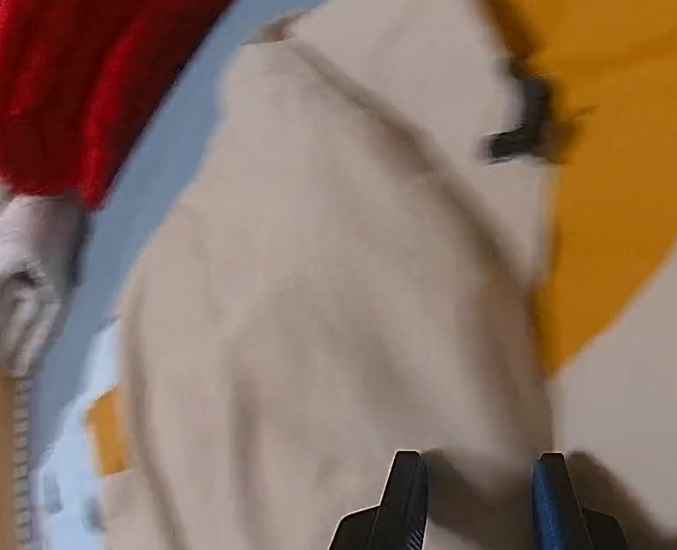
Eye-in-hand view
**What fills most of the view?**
Soft, creased beige fabric fills most of the view.

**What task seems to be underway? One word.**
Folding

**Distance of the spot at (341, 301) from the lens?**
Around 16.7 centimeters.

**What's the z-distance of the spot at pixel (473, 544) from the camera?**
That's 11.3 centimeters.

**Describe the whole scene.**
A blurry close-up shows a large piece of beige fabric with soft creases, next to a mustard-yellow area with a small dark shape at its edge. Something bright red is at the top left, above a whitish item, with a blue-grey area beside them. Two dark gripper fingers reach in from the bottom edge.

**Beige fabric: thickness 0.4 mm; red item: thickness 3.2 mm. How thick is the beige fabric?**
0.4 mm

